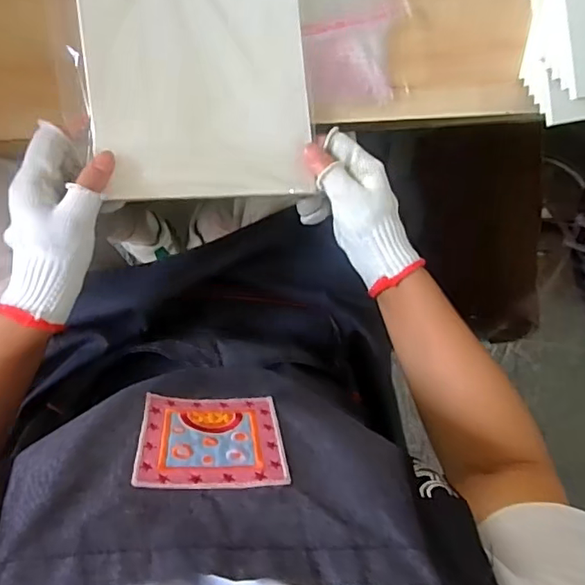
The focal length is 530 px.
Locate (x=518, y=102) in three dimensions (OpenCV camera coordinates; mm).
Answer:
(209, -178, 517)

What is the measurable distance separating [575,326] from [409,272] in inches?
47.26

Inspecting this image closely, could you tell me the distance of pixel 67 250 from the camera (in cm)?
35.5

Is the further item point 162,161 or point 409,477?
point 162,161

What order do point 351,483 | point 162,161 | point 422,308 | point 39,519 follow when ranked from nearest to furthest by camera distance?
1. point 39,519
2. point 351,483
3. point 162,161
4. point 422,308

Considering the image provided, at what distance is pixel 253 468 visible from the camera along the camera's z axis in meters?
0.283

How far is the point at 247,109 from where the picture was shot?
0.434 meters

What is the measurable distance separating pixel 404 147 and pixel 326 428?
0.939 m

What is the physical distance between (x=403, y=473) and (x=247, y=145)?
0.901ft

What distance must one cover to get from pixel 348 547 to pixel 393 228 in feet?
0.884

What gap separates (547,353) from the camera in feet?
4.915

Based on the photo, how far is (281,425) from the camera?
1.052 feet

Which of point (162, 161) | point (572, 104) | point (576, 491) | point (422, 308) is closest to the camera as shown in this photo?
point (162, 161)

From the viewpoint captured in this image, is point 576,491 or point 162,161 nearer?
point 162,161

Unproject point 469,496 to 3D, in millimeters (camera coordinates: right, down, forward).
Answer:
(134, 158, 431)

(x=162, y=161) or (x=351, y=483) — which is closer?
(x=351, y=483)

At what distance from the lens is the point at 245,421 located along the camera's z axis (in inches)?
12.68

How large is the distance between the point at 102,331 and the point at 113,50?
25.2 cm

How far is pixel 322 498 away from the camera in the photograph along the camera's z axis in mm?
270

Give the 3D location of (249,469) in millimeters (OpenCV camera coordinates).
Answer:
(-24, 93, 282)

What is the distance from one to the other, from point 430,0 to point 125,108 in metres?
0.301

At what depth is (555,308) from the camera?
1.455 m

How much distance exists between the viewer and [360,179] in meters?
0.455
